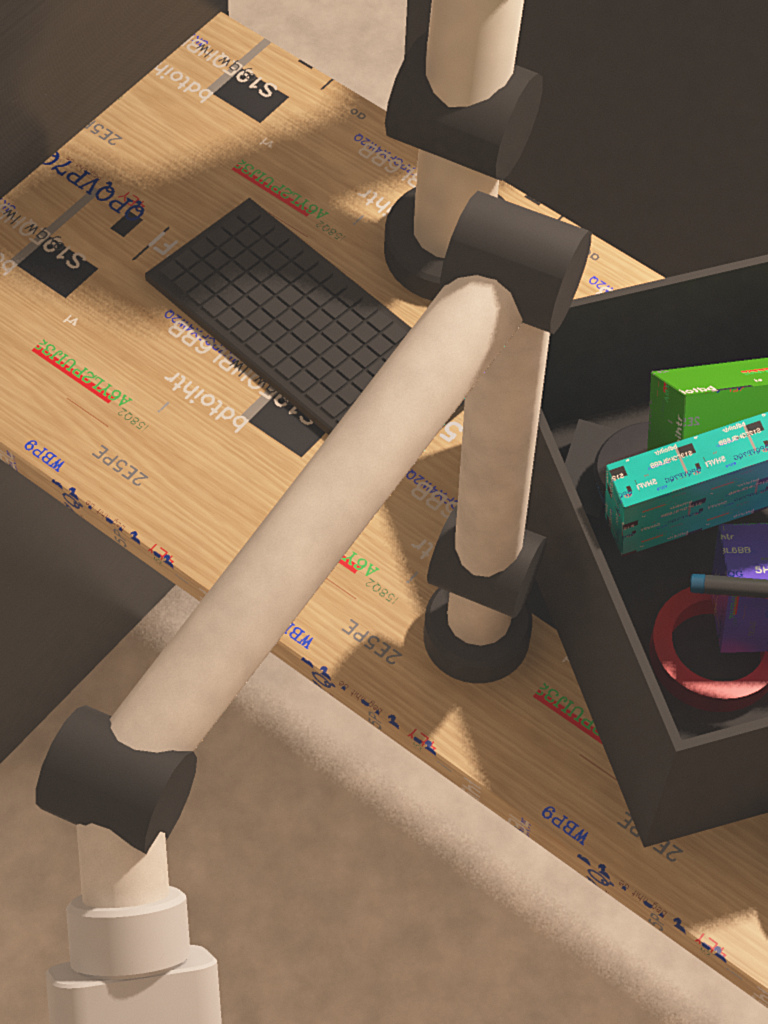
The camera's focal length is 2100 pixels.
The spot at <742, 718> sits 5.5 feet from the camera.
The camera is separated from the spot at <316, 105> by 6.7 feet.
From the lens, the spot at <729, 87> is about 7.3 feet away.
Relative to the camera, the keyboard located at <282, 311> sits at a depth of 6.1 feet.
The camera sees the spot at <432, 7> at a depth of 5.5 feet.
In this image, the depth of the spot at <420, 114> is roughly 5.7 feet.
In camera coordinates, the spot at <434, 613> has a depth of 5.5 feet.
The spot at <386, 244> has a depth from the camera of 6.2 feet.
